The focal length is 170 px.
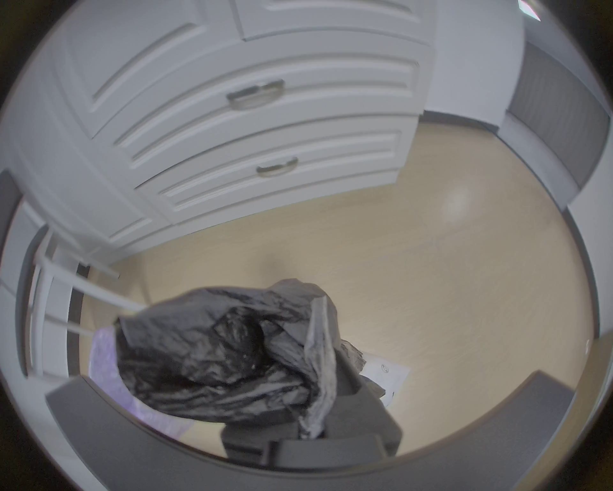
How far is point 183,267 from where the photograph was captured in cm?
48.0

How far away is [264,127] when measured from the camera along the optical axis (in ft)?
0.983

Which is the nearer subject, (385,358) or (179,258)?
(385,358)

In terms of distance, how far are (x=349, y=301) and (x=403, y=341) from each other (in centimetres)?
16.6

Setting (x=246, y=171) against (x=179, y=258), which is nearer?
(x=246, y=171)

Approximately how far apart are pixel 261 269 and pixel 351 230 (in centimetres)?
28.1

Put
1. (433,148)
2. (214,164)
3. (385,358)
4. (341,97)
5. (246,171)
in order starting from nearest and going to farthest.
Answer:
(341,97), (385,358), (214,164), (246,171), (433,148)

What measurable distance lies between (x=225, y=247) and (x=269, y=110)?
0.403m

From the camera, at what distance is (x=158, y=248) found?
537 mm

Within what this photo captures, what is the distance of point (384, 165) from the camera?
1.500 feet

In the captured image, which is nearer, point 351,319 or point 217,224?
point 351,319

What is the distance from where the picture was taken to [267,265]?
0.452m

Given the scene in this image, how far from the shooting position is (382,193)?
0.531 metres

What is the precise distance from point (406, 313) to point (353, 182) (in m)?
0.415

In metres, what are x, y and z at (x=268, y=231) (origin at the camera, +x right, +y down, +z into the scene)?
(-0.116, -0.046, 0.506)

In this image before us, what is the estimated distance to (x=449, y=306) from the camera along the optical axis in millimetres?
337

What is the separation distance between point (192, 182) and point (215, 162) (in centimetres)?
9.3

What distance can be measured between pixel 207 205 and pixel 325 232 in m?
0.367

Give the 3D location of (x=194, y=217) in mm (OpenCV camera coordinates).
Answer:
(-371, -96, 484)

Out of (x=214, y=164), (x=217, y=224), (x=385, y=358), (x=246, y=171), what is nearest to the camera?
(x=385, y=358)

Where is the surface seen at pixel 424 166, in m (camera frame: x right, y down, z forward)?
(0.515, -0.346, 0.586)

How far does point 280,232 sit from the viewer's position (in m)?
0.498

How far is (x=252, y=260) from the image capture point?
1.523ft
